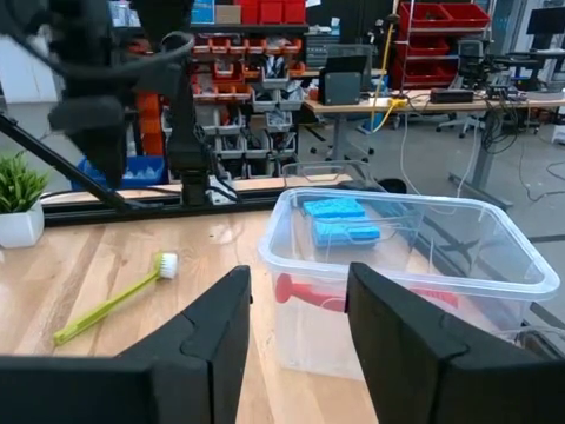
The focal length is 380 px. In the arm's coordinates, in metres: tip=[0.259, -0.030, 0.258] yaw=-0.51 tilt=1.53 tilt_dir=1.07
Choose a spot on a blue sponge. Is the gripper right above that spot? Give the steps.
Blue sponge: pixel (333, 207)
Going straight down, the gripper lands: below the image
Error right in the image ≈ 0.081 m
Error up in the image ≈ 0.368 m
Image right, in the arm's axes = (cos(yaw), sin(yaw)) = (cos(-0.51), sin(-0.51)) = (0.873, -0.488)
Image up, in the arm's axes = (-sin(yaw), cos(yaw)) = (0.488, 0.873)
Move = error right × image right + error up × image up = 0.081 × (0.873, -0.488) + 0.368 × (0.488, 0.873) = (0.250, 0.282) m
Goal = tip + move = (0.259, -0.030) + (0.250, 0.282) = (0.509, 0.252) m
Distance to move = √(0.250² + 0.282²) = 0.377 m
Lined up (within 0.02 m)? 0.377 ≥ 0.02, so no
